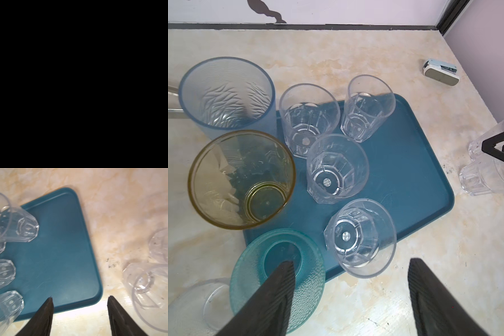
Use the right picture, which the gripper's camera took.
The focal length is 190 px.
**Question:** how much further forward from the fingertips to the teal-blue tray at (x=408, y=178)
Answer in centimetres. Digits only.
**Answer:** 27.1

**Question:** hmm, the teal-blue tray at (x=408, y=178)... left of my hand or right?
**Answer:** right

